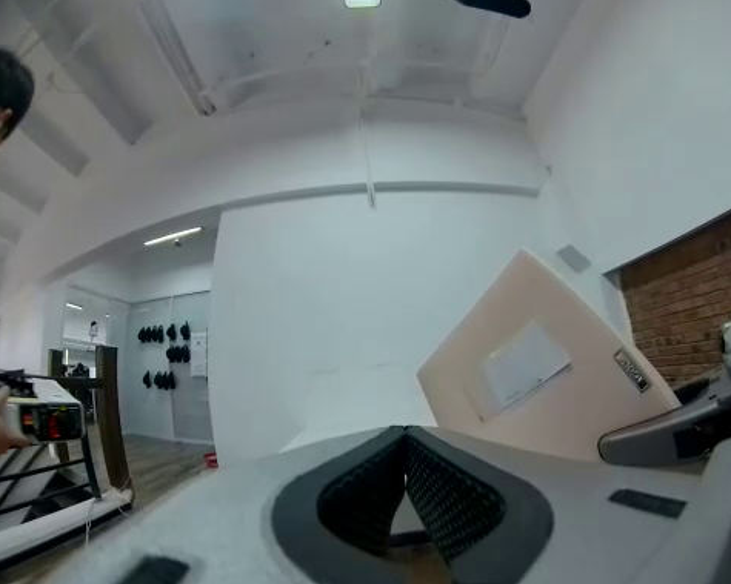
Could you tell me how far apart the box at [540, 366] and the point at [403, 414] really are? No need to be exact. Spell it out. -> One hundred seven centimetres.
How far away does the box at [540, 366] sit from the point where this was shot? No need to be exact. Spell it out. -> Seventeen centimetres.
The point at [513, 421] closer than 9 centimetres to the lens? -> Nope.
